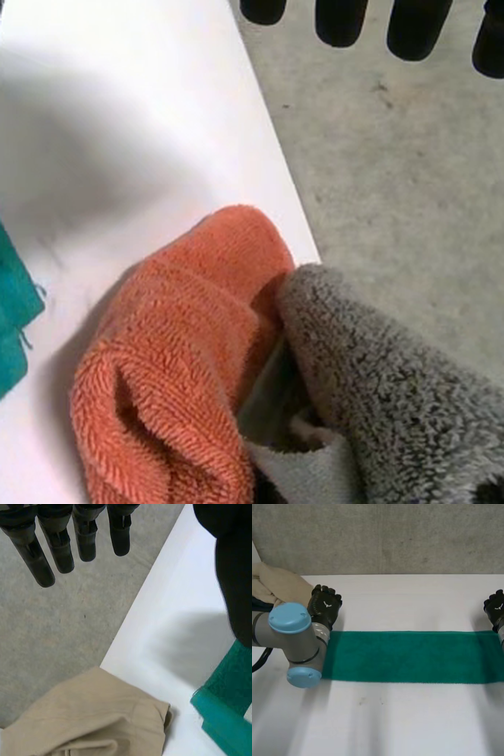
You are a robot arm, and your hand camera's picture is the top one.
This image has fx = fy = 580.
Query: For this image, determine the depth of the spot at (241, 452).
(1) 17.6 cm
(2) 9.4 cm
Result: (1) 17.6 cm
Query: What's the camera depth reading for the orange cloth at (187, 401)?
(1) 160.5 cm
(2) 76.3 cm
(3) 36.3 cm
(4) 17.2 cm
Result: (4) 17.2 cm
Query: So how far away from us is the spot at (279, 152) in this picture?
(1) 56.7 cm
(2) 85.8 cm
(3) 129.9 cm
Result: (1) 56.7 cm
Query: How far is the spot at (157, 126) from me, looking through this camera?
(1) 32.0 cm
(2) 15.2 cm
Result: (1) 32.0 cm
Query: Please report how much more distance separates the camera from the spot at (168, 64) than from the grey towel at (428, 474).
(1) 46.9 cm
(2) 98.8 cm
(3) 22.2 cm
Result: (3) 22.2 cm
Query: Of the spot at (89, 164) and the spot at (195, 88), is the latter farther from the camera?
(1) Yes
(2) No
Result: (1) Yes
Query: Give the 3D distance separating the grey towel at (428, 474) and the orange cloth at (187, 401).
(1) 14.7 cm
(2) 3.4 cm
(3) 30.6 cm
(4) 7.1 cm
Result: (4) 7.1 cm
